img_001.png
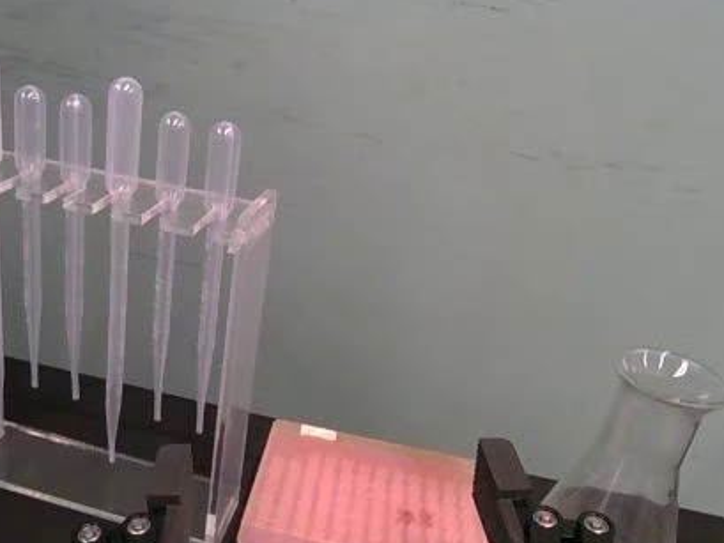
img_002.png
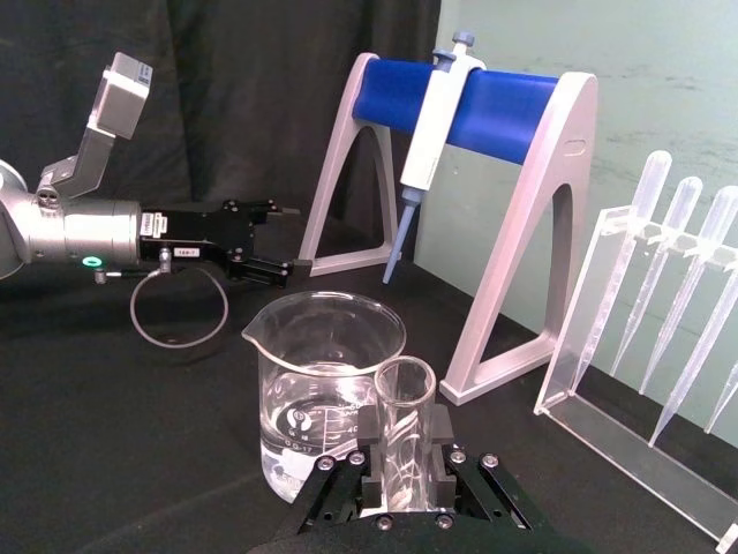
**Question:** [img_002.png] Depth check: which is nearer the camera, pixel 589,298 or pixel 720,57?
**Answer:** pixel 589,298

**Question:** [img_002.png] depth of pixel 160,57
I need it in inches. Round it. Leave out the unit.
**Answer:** 27

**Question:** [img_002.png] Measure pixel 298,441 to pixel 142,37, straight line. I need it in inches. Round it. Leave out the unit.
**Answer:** 27

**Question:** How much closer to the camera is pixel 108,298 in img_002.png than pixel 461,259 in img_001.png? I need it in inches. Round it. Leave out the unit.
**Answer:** 8

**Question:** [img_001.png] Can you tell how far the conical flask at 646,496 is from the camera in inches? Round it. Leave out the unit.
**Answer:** 12

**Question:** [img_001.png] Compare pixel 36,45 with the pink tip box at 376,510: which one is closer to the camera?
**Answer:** pink tip box at 376,510

